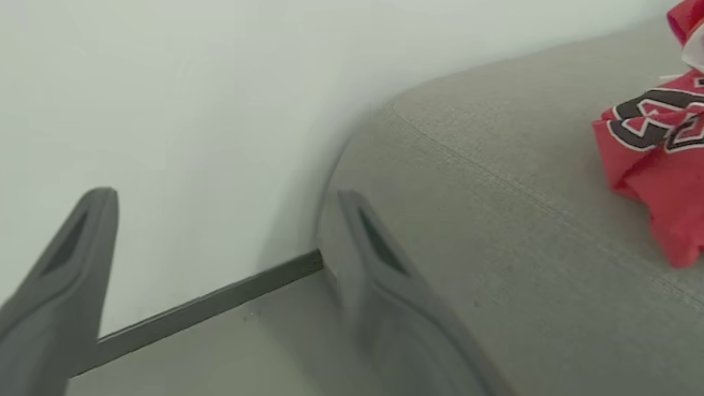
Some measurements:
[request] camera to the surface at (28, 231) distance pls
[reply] Depth: 44.5 cm.
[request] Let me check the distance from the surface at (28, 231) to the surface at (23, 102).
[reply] Around 13.6 cm, point to point.
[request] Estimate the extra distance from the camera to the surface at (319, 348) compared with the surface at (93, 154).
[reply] It's 27.3 cm deeper.
